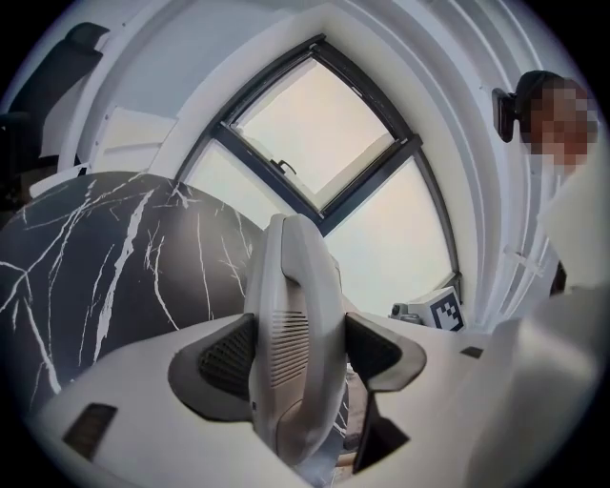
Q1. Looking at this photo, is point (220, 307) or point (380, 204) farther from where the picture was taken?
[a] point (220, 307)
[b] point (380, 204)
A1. b

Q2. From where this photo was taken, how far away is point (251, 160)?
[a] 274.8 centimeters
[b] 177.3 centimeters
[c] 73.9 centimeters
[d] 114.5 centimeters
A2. c

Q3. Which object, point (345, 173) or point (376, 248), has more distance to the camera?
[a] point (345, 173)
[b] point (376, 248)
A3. b

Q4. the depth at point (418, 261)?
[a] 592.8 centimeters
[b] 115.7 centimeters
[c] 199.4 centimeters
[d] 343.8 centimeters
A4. b

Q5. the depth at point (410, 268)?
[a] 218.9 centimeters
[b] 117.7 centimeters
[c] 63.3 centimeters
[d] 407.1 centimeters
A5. b

